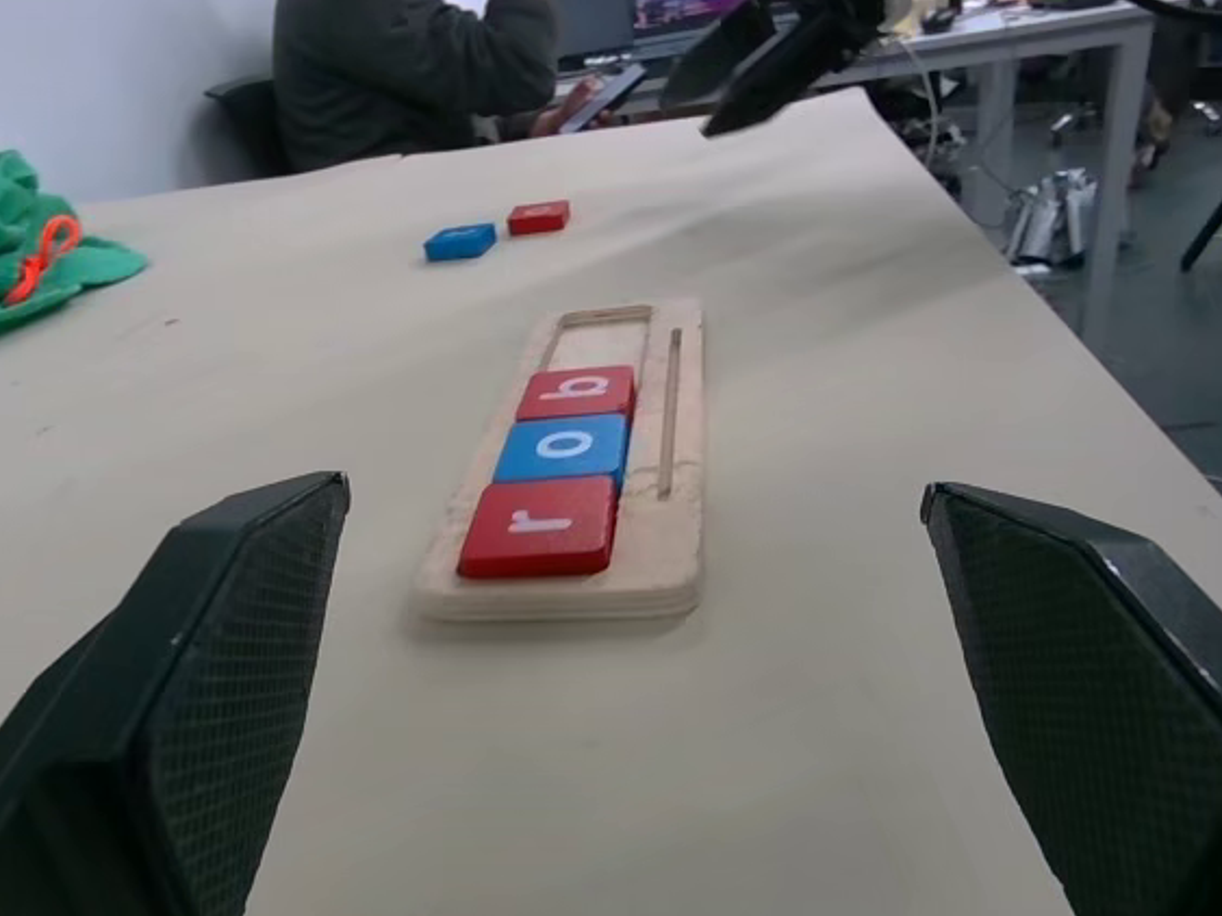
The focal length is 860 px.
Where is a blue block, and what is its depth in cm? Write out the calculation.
Location: (574, 448)
Edges: (503, 446), (627, 450)
Apparent size = √((627 − 503)² + (450 − 446)²) = 124 px
Real size ≈ 3.3 cm
Depth = focal length × real size ÷ apparent size = 860 × 3.3 ÷ 124 = 22.9 cm
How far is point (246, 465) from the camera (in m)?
0.265
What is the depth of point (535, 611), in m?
0.178
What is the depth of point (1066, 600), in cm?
7.5
